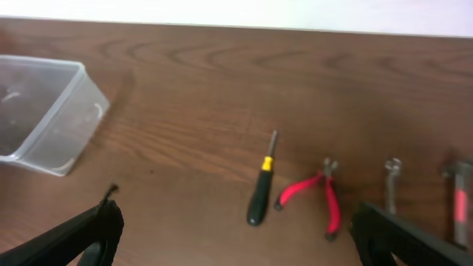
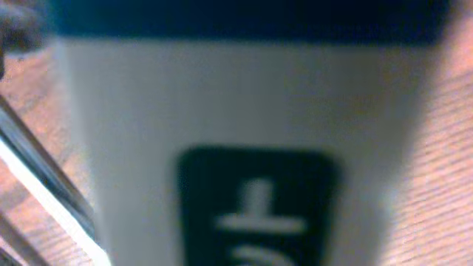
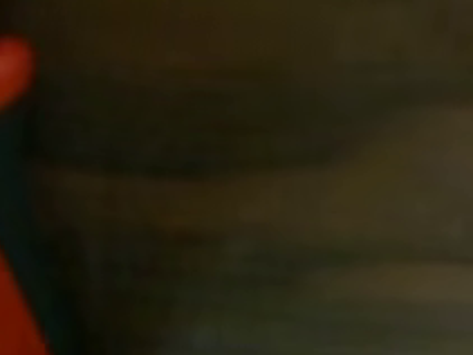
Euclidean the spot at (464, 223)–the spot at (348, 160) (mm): 16
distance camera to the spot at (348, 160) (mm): 85
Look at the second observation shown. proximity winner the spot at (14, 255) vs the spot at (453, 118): spot at (453, 118)
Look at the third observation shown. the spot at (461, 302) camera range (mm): 95
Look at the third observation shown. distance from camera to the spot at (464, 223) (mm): 90
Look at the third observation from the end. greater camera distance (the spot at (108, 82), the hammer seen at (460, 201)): spot at (108, 82)
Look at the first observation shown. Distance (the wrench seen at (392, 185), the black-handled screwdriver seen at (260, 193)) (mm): 175
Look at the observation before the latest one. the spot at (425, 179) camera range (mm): 96
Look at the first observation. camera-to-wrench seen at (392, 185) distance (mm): 315
